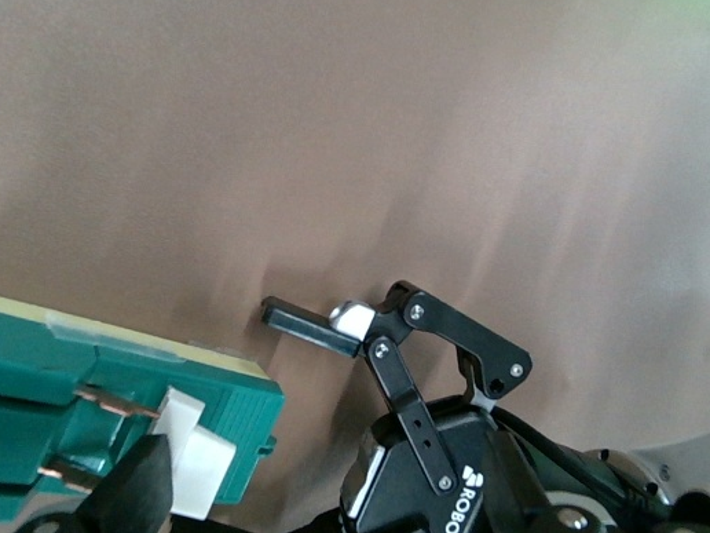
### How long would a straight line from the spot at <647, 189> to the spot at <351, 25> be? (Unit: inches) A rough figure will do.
Roughly 9 inches.

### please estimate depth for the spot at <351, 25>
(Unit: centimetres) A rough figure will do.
Roughly 20 centimetres.

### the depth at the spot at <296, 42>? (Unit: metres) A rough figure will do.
Roughly 0.19 metres.

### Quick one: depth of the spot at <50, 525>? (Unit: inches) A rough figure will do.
Roughly 4 inches.

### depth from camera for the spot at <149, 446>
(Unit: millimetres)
Roughly 142 millimetres.

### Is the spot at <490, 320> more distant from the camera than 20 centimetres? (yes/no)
Yes.

